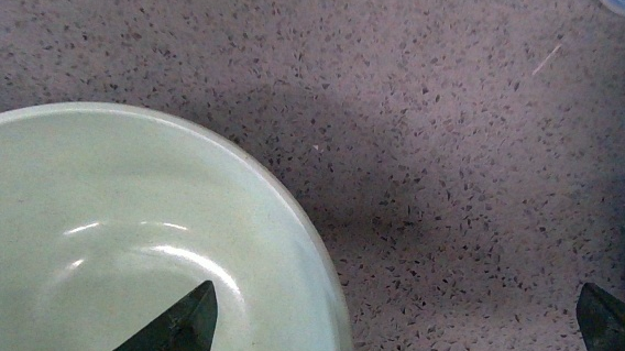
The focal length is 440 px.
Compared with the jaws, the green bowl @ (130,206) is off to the left.
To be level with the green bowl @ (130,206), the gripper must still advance 38 mm.
